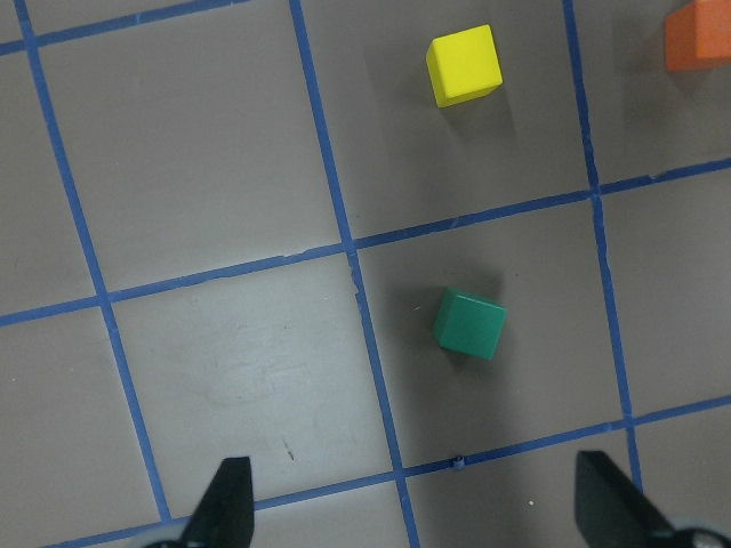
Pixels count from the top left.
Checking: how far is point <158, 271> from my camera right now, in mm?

506 mm

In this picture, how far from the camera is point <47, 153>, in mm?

487 mm

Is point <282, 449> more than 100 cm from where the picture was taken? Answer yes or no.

no

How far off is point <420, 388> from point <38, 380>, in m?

0.376 m

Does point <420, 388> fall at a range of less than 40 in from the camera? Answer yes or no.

yes

